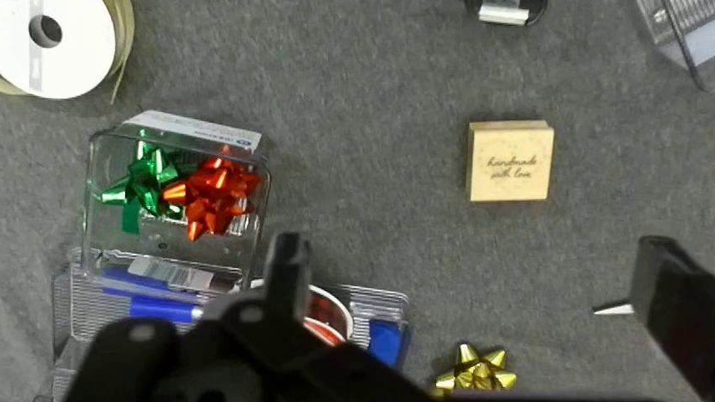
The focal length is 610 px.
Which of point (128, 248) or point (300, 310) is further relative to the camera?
point (128, 248)

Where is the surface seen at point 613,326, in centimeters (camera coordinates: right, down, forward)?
(20.3, 10.0, 48.6)

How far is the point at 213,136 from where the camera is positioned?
1.267 ft

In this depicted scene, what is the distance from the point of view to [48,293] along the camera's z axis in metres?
0.469

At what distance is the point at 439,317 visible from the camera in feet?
1.576

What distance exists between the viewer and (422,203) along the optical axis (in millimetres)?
439

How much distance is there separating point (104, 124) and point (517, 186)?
280 millimetres

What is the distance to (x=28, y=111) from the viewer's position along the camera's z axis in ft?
1.344

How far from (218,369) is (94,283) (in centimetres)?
38.8

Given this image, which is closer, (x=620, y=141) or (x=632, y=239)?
(x=620, y=141)

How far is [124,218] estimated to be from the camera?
1.293 feet

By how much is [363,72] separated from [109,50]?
0.157 metres

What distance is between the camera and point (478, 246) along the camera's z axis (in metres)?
0.454

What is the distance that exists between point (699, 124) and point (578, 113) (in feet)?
0.277

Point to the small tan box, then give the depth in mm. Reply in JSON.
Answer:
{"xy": [510, 163], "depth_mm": 400}

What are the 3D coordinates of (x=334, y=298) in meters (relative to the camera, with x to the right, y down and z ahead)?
(-0.016, 0.068, 0.423)

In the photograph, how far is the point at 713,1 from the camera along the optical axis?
37.7 centimetres

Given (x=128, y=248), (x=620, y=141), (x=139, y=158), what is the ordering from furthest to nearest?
1. (x=128, y=248)
2. (x=620, y=141)
3. (x=139, y=158)
